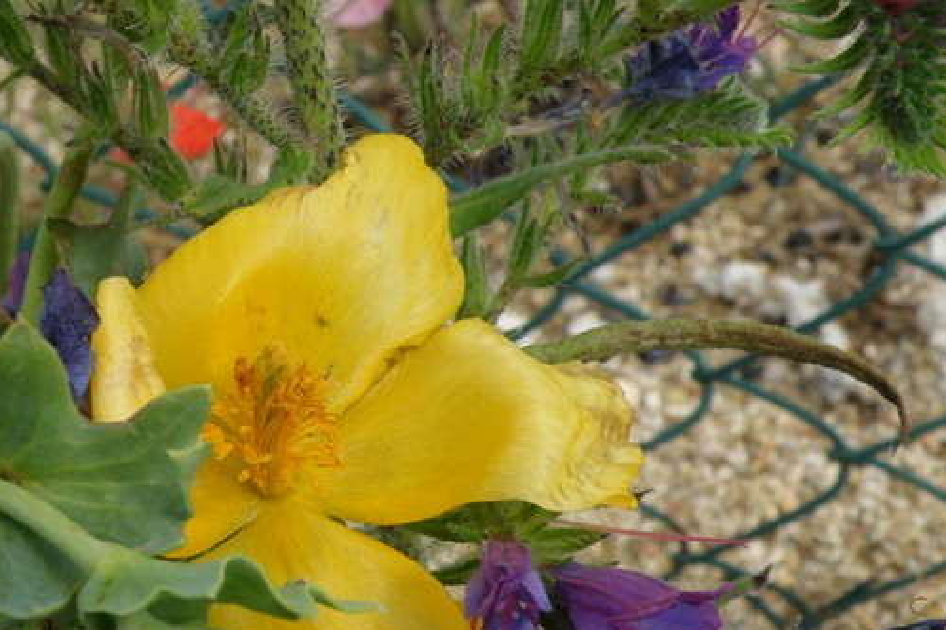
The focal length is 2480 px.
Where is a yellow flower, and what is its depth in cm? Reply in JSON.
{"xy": [354, 415], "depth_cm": 30.7}
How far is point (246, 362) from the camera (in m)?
0.31
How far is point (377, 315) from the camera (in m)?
0.30
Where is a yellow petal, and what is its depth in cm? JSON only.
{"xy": [313, 276], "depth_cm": 30.1}
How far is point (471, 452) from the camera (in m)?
0.29
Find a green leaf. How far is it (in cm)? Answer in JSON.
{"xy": [54, 440], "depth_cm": 25.8}
